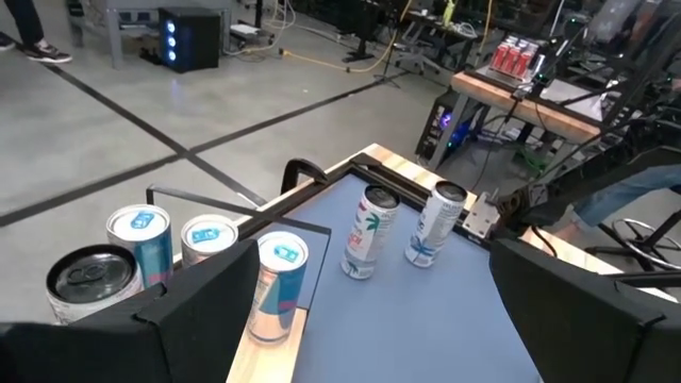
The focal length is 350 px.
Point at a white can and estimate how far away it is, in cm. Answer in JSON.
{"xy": [379, 202], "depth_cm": 48.2}
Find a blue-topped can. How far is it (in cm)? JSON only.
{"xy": [282, 246], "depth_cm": 34.8}
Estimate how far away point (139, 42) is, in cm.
288.0
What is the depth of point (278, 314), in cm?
36.8
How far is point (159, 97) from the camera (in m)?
2.47
